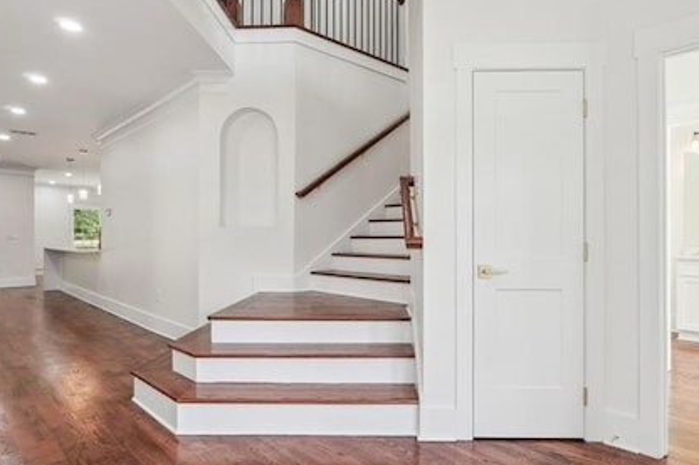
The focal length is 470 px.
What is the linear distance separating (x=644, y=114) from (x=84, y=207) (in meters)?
14.1

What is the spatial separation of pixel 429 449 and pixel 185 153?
372 cm

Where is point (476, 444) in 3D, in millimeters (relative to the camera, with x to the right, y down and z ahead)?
(696, 1161, 2522)

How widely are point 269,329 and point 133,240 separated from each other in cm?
354

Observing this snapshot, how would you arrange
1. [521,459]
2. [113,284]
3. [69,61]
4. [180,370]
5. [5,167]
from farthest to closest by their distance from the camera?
[5,167] > [113,284] > [69,61] > [180,370] > [521,459]

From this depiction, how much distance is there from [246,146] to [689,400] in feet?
13.8

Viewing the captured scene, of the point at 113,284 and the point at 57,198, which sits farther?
the point at 57,198

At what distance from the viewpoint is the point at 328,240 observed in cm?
468

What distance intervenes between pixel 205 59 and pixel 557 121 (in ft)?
9.70

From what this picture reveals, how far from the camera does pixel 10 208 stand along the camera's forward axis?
1022 cm

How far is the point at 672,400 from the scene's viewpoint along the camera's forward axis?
318cm

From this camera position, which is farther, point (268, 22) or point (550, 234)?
point (268, 22)

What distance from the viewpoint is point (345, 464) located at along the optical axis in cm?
230

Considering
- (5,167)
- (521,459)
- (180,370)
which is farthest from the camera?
(5,167)

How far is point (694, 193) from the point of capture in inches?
203

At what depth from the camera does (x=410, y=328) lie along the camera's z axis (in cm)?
312

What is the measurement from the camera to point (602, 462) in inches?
90.3

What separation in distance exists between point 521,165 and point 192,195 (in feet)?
10.8

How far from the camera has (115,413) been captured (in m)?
2.99

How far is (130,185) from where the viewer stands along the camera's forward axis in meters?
6.00

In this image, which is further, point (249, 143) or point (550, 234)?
point (249, 143)

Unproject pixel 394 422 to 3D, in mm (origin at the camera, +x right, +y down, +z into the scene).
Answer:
(254, 1077, 2621)

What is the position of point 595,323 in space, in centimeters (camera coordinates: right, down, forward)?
(135, 50, 253)
